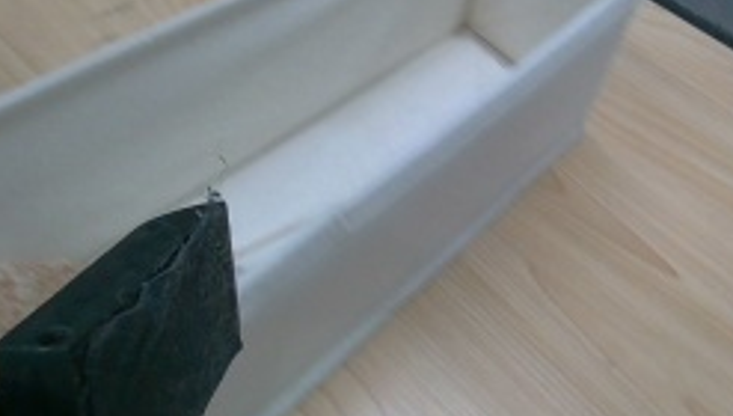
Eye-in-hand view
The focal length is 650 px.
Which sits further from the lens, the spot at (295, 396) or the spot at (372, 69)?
The spot at (372, 69)
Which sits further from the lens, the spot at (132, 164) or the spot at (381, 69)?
The spot at (381, 69)
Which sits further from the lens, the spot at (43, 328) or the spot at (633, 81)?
The spot at (633, 81)
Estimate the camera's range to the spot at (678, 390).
268 mm
